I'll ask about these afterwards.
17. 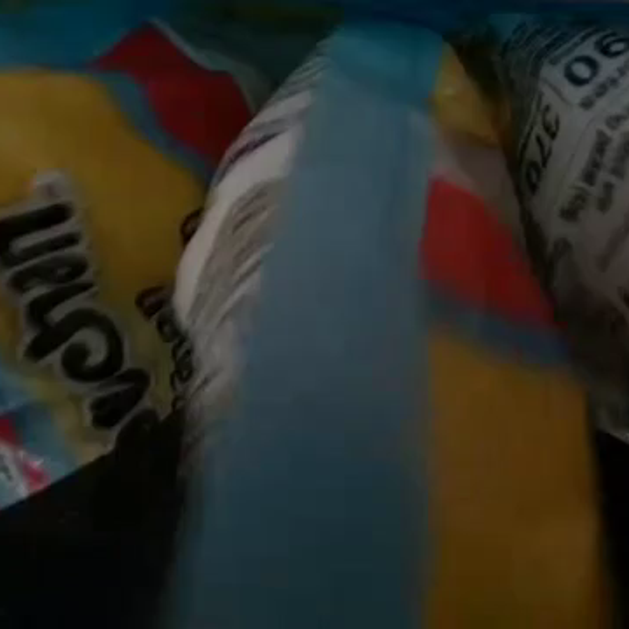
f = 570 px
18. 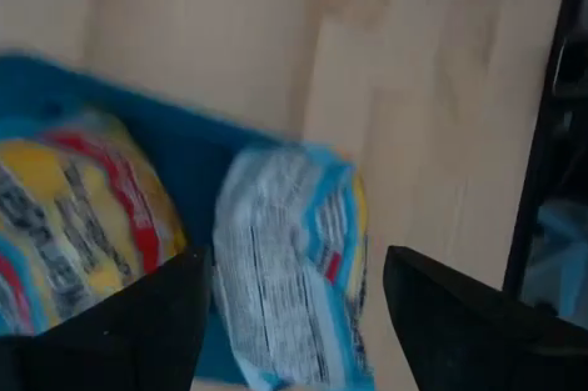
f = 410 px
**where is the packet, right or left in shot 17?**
left

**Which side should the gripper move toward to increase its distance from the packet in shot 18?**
right

